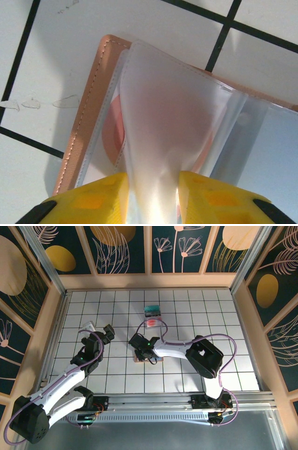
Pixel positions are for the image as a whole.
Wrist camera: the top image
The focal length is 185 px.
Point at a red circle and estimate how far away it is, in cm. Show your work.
Position in the image: (110, 135)
Opposite edges: (112, 100), (112, 163)
Apparent span = 163 - 100 = 63 px
Physical span: about 3.4 cm
Distance from the camera = focal length * physical span / apparent span = 185 * 3.4 / 63 = 10.0 cm
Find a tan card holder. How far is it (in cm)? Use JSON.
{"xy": [86, 107], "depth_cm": 10.0}
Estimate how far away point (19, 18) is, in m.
0.099
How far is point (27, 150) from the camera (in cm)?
10.5
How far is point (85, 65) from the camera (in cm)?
10.0
